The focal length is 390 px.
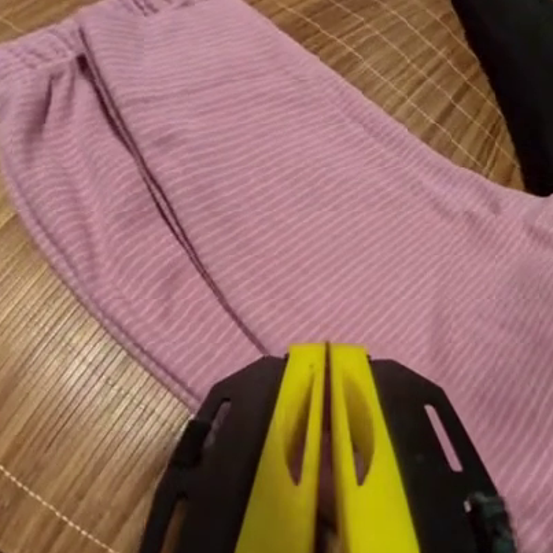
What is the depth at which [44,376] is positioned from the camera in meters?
0.185

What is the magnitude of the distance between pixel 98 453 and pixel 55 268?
0.103 metres

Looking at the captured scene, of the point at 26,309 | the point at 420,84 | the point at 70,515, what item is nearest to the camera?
the point at 70,515

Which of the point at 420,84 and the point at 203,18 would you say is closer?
the point at 203,18

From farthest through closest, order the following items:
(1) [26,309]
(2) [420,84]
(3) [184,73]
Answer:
(2) [420,84]
(3) [184,73]
(1) [26,309]

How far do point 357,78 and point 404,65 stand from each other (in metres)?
0.077

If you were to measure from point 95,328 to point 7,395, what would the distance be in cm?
6.1

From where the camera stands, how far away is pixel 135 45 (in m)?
0.224

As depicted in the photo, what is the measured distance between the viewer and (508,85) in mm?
402

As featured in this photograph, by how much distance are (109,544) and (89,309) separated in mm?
125

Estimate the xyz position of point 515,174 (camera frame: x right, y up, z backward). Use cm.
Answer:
(25.5, 12.2, -37.3)

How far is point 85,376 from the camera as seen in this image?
0.631 feet

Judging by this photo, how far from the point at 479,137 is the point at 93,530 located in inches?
18.50

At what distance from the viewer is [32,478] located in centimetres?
16.4

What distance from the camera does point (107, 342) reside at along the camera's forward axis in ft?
0.662

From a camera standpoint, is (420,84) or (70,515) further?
(420,84)

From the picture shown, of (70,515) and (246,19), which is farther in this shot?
(246,19)

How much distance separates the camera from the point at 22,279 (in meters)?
0.200

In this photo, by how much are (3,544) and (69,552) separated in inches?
1.50

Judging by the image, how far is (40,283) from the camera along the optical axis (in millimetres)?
202

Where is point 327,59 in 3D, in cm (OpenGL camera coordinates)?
(4.1, 20.4, -33.8)

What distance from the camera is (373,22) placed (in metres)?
0.385

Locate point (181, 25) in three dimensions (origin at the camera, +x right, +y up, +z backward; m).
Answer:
(-0.068, 0.173, -0.239)
